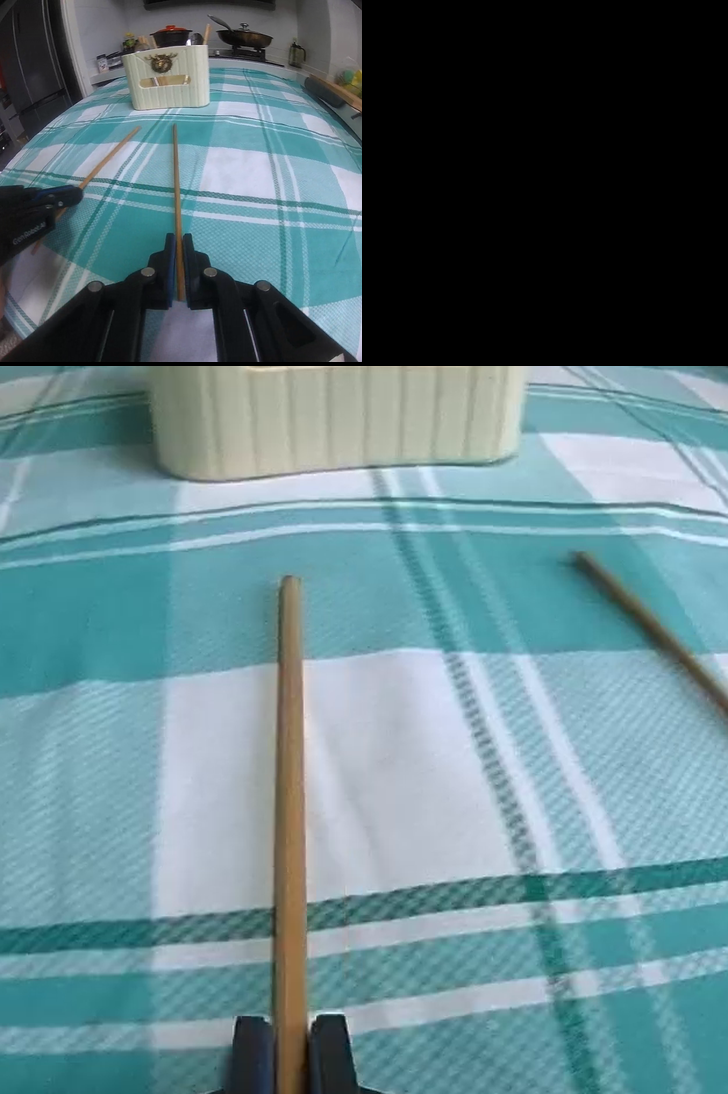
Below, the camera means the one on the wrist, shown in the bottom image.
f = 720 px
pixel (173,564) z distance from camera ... 23 centimetres
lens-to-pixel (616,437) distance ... 35 centimetres
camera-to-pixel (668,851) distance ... 16 centimetres
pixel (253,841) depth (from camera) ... 15 centimetres
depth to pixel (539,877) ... 15 centimetres
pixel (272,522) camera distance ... 25 centimetres
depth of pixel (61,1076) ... 11 centimetres
